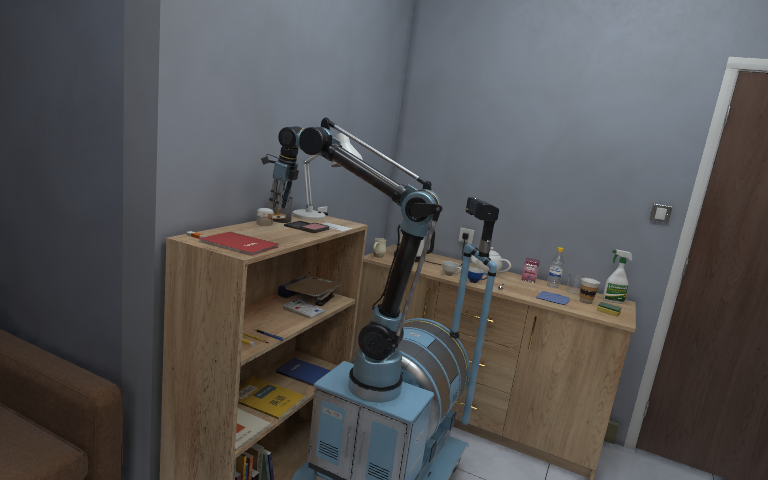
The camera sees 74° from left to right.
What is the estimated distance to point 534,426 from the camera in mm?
2557

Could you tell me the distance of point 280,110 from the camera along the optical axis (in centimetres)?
206.1

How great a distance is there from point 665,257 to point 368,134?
1.655 m

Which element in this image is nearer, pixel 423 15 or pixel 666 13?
pixel 666 13

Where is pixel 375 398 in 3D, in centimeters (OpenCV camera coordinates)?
(-3.0, 55.9, 180.6)

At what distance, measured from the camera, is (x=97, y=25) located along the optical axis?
62.82 inches

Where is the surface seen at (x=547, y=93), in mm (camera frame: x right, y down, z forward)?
(863, -774, 2701)

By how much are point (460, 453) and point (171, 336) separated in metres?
1.376

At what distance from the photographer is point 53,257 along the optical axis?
6.181 feet

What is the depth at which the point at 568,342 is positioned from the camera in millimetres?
2419

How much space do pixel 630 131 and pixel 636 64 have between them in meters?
0.321

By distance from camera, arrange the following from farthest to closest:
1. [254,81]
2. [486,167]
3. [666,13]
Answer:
1. [486,167]
2. [666,13]
3. [254,81]

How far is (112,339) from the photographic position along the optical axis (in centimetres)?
180.9

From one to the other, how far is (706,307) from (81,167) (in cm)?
281.9

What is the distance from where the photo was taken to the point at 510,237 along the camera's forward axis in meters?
2.907

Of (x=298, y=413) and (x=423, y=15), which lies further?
(x=423, y=15)

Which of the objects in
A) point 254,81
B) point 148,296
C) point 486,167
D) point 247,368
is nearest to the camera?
point 148,296

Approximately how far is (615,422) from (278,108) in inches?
94.41

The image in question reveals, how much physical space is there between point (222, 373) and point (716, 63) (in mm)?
2508

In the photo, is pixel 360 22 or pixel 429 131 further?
pixel 429 131

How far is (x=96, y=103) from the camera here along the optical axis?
5.425ft

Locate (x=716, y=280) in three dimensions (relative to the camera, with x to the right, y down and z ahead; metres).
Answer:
(1.634, 0.199, 2.514)

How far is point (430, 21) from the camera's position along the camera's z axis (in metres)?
2.911
